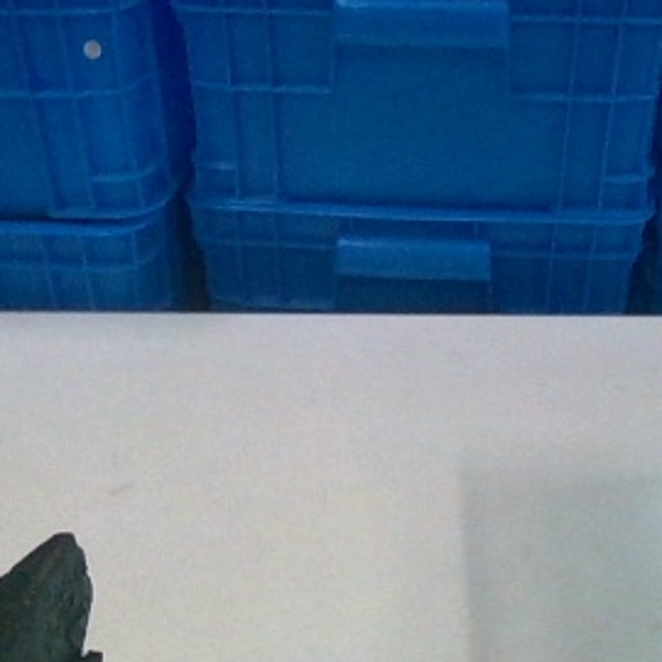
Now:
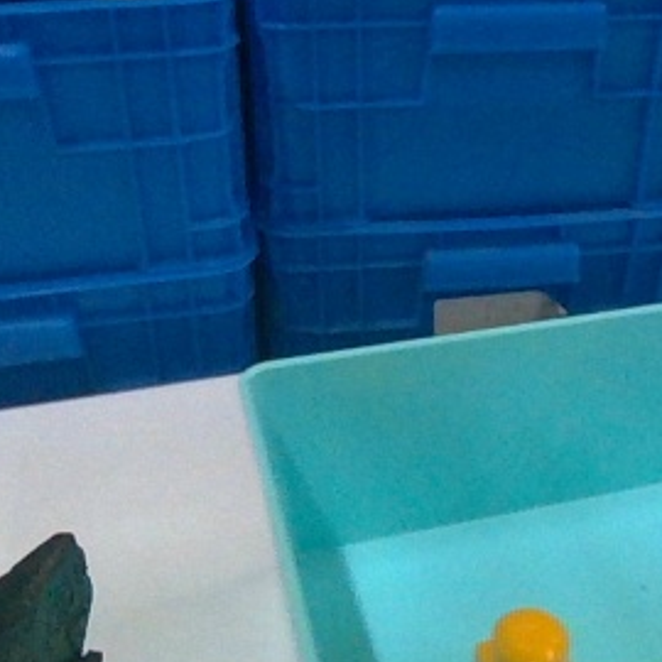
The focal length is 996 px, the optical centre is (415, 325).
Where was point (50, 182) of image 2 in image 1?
[496, 124]
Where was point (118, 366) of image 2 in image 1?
[515, 296]
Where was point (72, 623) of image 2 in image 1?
on the gripper
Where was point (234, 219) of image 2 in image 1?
[643, 177]
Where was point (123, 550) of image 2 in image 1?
[545, 439]
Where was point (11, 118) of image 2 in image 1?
[477, 64]
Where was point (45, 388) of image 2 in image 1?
[451, 306]
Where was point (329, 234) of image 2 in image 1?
out of view
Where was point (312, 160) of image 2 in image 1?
out of view
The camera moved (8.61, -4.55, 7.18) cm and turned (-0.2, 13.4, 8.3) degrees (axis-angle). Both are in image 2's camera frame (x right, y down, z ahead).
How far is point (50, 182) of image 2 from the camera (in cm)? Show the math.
Same point in image 1: (496, 124)
Lens distortion: small
Corrected for the turn = (496, 124) rotated by (0.2, -13.4, -8.3) degrees = (232, 125)
Disparity in x = 232 - 50 = 182 px
Pixels from centre = 232 - 415 = -183 px
Depth = (focal length · move right - pixels from centre · move ahead) / disparity = (996 · 8.61 - (-183) · 7.18) / 182 = (8575.56 - (-1313.94)) / 182 = 9889.5 / 182 = 54.3 cm
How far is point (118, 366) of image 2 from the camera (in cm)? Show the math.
Same point in image 1: (515, 296)
Lens distortion: small
Corrected for the turn = (515, 296) rotated by (0.2, -13.4, -8.3) degrees = (276, 295)
Disparity in x = 276 - 118 = 158 px
Pixels from centre = 276 - 415 = -139 px
Depth = (focal length · move right - pixels from centre · move ahead) / disparity = (996 · 8.61 - (-139) · 7.18) / 158 = (8575.56 - (-998.02)) / 158 = 9573.58 / 158 = 60.6 cm
